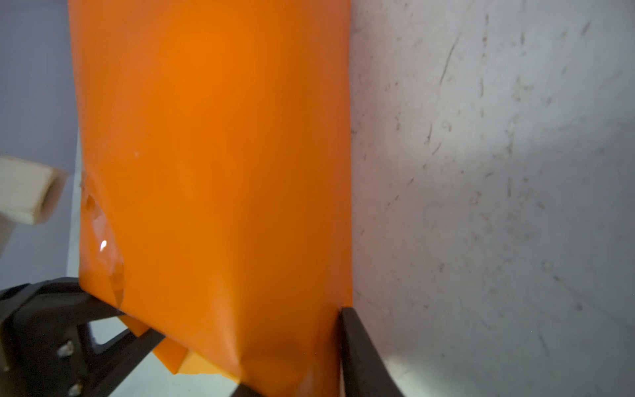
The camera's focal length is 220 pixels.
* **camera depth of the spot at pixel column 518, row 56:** 91 millimetres
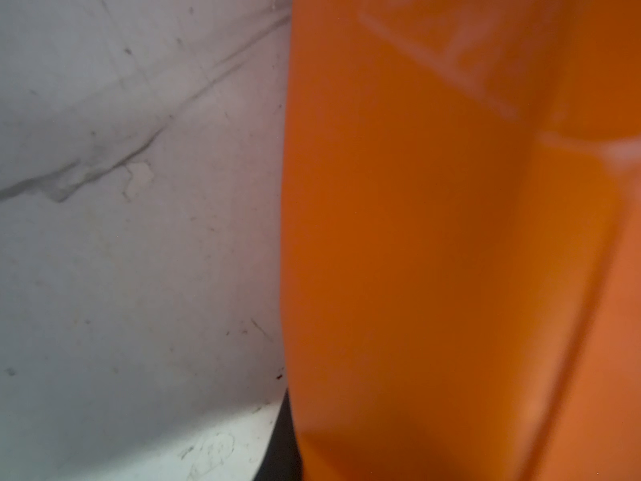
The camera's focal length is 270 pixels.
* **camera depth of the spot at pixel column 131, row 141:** 71 millimetres
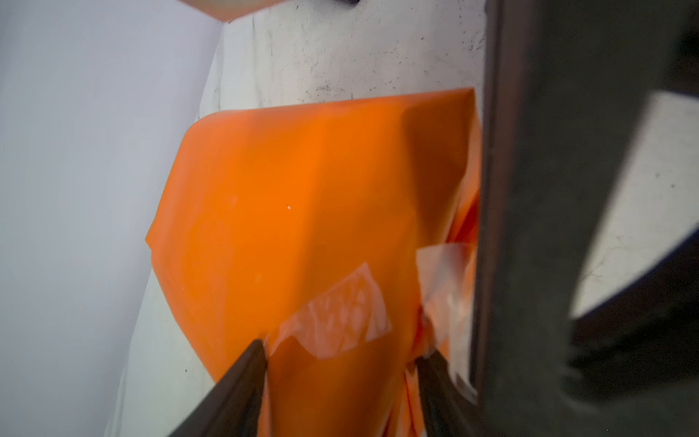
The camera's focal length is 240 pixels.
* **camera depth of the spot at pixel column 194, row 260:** 143 millimetres
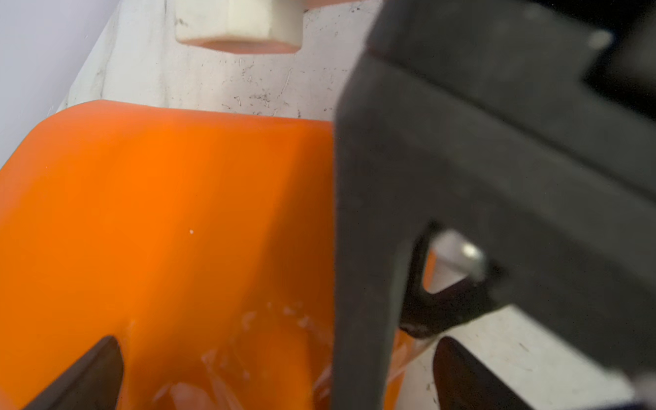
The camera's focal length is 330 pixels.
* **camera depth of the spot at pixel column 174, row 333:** 97 millimetres
